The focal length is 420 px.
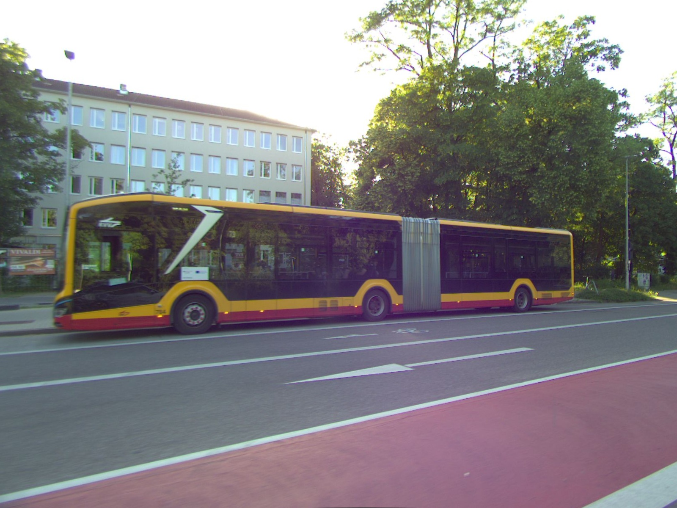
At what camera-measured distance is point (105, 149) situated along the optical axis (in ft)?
139

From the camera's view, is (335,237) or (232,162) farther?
(232,162)

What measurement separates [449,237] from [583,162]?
11433 millimetres

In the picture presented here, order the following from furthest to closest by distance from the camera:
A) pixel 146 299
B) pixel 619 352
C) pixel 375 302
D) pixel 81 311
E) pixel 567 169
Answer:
pixel 567 169, pixel 375 302, pixel 146 299, pixel 81 311, pixel 619 352

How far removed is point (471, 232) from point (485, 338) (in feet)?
22.7

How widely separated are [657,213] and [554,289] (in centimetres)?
2572

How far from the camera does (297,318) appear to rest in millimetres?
12604

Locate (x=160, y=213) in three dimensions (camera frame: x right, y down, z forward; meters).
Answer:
(-4.10, -0.90, 9.95)

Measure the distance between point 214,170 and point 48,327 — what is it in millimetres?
36894

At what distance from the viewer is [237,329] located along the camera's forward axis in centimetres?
1026

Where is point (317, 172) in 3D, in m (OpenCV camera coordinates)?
(-2.91, -11.25, 60.17)

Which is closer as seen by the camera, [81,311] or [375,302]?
[81,311]

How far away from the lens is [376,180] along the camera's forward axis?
24.7 meters

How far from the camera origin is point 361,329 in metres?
10.0

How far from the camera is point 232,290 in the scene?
10.6m

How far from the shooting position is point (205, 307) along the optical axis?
1042 centimetres

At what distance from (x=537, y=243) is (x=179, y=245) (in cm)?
1319

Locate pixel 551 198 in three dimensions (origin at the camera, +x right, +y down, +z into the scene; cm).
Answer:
(1117, -281, 2115)

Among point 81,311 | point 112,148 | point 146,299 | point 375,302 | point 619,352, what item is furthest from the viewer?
point 112,148

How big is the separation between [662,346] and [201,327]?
32.0 feet

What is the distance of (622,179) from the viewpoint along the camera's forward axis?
96.9ft

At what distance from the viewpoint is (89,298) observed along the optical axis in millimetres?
9194

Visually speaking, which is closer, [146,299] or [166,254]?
[146,299]
